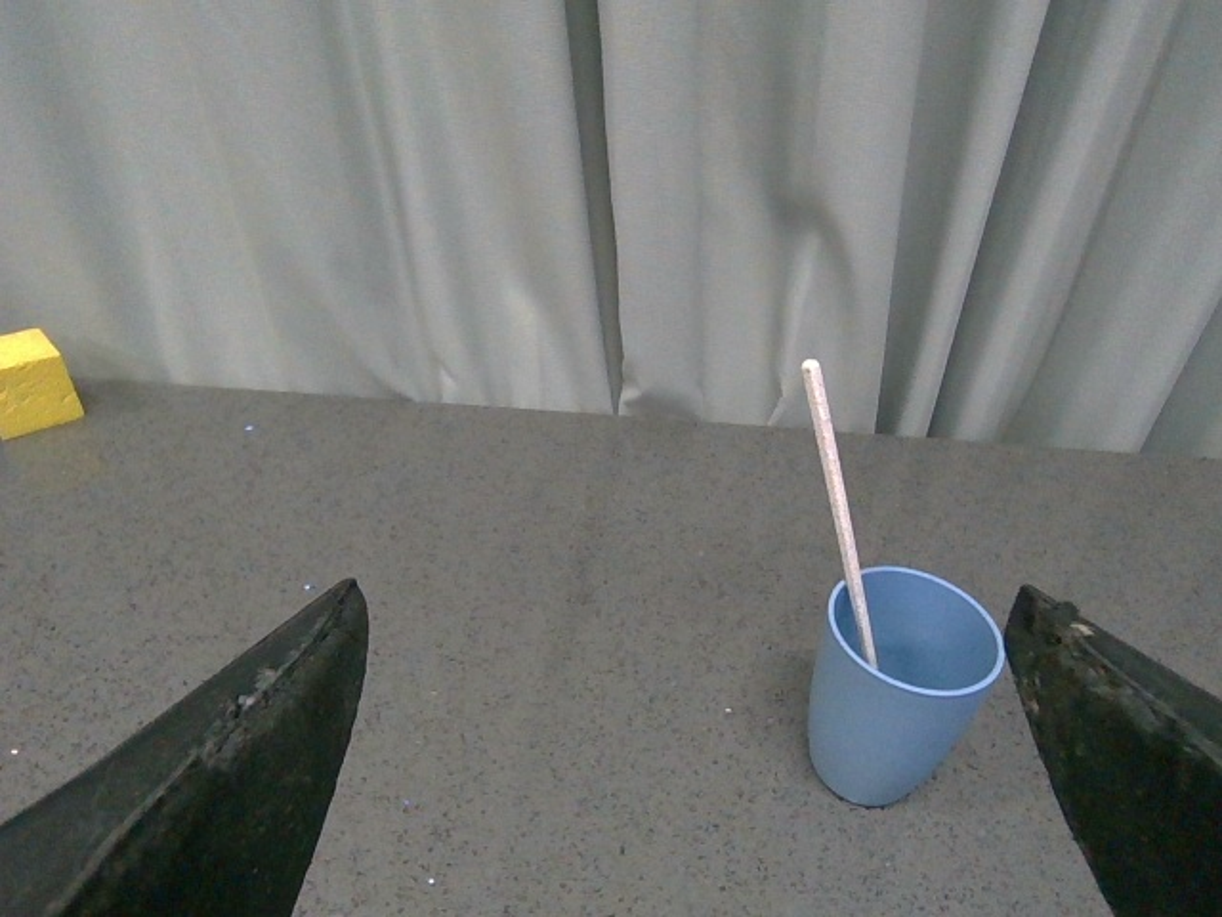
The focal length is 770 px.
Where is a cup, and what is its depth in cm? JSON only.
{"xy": [902, 690], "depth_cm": 31.4}
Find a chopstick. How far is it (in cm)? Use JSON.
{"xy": [839, 505], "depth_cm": 33.0}
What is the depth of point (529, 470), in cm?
62.2
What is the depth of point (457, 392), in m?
0.685
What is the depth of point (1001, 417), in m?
0.698
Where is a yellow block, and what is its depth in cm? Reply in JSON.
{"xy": [35, 379], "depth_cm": 60.4}
